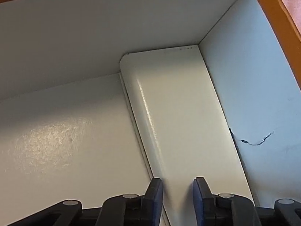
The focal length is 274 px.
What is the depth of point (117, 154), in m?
0.190
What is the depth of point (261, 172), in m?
0.183
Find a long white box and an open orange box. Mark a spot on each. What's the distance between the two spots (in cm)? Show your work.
Long white box: pixel (178, 124), depth ≈ 18.2 cm
Open orange box: pixel (284, 21), depth ≈ 13.7 cm
Difference in the image plane ≈ 8.2 cm
Depth difference = 18.2 - 13.7 = 4.5 cm
Total distance = √(difference in the image plane² + depth difference²) = √(8.2² + 4.5²) = 9.4 cm
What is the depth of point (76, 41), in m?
0.142
